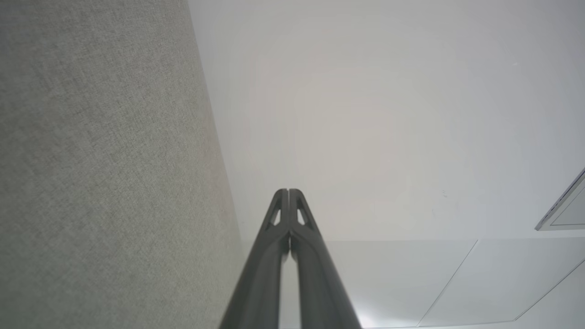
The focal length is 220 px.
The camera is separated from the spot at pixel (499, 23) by 38.1 cm.
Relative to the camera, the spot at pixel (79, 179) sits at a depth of 14.2 cm.
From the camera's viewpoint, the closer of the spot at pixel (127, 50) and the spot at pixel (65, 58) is the spot at pixel (65, 58).
